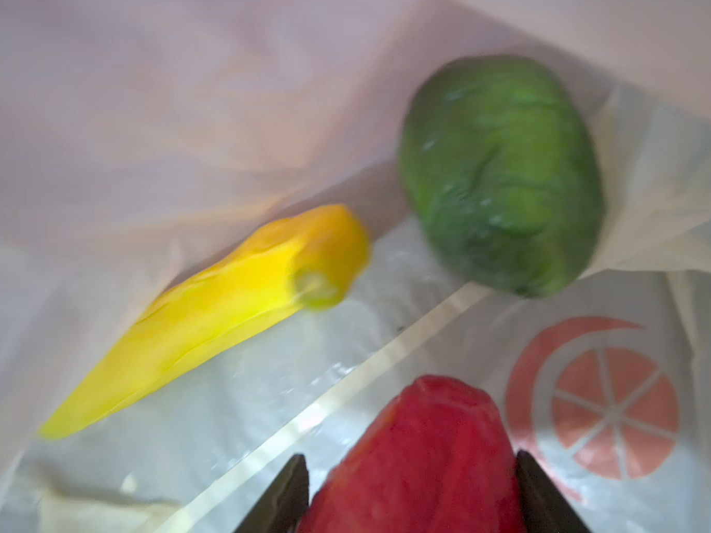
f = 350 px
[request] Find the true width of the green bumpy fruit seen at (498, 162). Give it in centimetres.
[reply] Just about 5 cm.
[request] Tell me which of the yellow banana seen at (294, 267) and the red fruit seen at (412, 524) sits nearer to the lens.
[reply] Looks like the red fruit.
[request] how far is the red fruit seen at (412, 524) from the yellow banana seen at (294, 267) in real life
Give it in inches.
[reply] approx 3 in
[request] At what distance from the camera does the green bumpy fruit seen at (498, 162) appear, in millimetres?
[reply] The depth is 94 mm.
